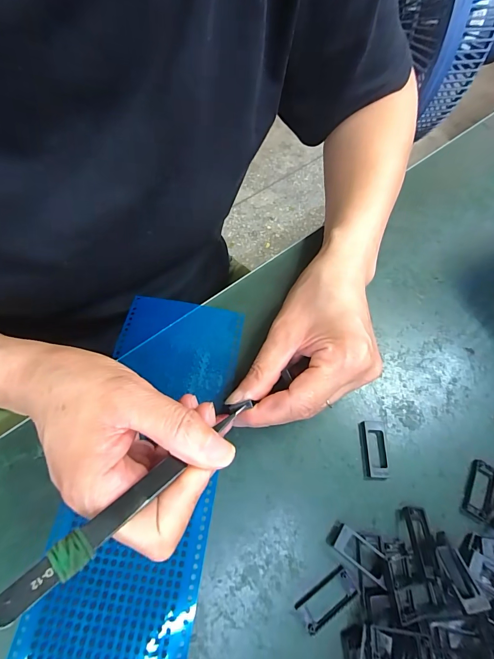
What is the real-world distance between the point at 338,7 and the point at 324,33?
0.052 feet

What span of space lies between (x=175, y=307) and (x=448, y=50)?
1.268 feet

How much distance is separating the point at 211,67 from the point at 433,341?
0.26 meters

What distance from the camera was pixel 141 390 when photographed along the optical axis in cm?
17.0

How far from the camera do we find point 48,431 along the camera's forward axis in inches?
6.41

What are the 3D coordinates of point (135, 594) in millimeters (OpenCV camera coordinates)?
(-61, 145, 193)

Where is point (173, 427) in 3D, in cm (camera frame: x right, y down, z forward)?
(-3.5, 4.6, 16.3)

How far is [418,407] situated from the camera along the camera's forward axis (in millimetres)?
258

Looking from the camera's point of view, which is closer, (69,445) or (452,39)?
(69,445)

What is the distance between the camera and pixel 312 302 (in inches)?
8.42

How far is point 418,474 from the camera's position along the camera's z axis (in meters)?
0.24

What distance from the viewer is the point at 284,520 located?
21.8cm

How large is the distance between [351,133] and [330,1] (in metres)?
0.10

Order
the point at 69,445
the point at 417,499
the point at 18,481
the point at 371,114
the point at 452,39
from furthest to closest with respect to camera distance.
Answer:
1. the point at 452,39
2. the point at 371,114
3. the point at 417,499
4. the point at 18,481
5. the point at 69,445

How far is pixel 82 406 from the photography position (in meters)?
0.16

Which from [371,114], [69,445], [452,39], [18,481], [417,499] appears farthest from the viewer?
[452,39]

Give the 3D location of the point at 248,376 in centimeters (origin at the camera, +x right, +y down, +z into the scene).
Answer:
(0.1, 3.0, 21.8)

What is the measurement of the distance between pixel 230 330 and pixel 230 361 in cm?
2.5

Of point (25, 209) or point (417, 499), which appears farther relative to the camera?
point (417, 499)

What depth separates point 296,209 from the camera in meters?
1.32

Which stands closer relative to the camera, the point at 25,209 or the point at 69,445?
the point at 69,445

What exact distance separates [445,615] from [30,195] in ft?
1.08

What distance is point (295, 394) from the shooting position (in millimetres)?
193
